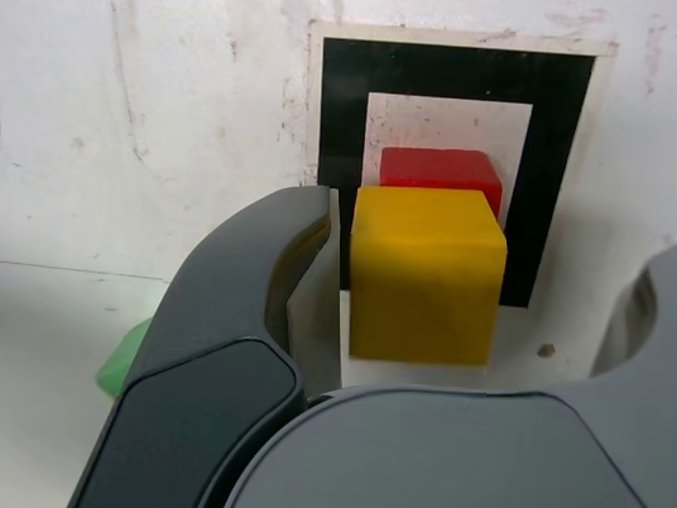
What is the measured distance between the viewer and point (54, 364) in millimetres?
263

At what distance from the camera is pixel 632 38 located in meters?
0.17

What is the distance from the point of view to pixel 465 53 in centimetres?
17.5

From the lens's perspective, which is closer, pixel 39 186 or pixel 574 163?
pixel 574 163

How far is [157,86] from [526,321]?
185 millimetres

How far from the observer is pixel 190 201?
0.692 feet

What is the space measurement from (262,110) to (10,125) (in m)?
0.11

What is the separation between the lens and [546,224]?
0.20 metres

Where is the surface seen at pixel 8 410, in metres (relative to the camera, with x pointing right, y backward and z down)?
(-0.196, -0.283, 0.093)

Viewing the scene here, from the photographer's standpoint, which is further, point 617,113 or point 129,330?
point 129,330

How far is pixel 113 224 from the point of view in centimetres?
22.0

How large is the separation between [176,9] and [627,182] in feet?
0.59

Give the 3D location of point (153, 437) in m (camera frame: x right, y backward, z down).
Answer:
(-0.024, -0.063, 0.024)

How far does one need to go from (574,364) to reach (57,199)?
0.25 m

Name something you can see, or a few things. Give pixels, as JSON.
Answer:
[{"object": "yellow cube", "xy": [426, 274]}]

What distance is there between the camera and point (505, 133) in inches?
7.34

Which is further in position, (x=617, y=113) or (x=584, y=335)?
(x=584, y=335)

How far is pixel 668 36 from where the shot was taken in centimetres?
16.7
